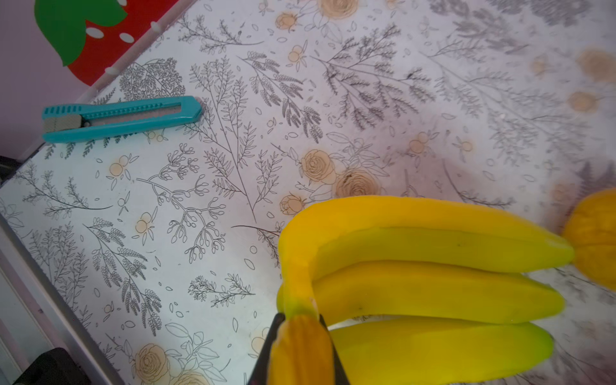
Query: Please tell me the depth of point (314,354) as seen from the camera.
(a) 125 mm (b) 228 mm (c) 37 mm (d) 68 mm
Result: (d)
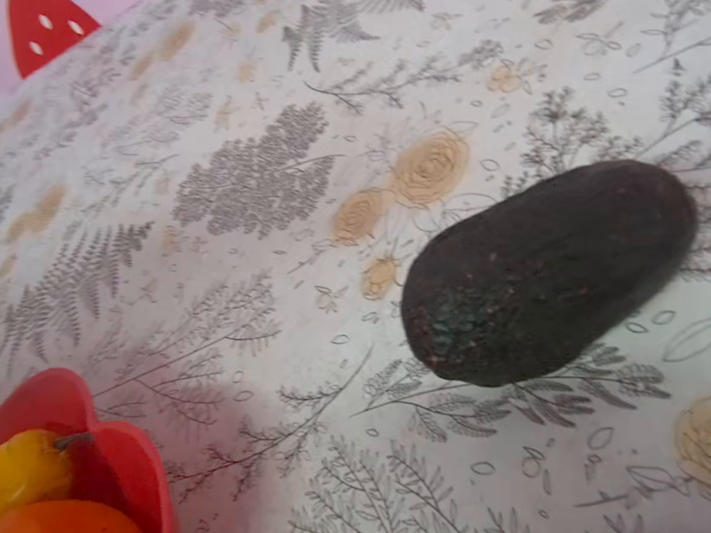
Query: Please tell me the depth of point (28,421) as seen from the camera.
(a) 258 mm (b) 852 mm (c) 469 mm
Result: (a)
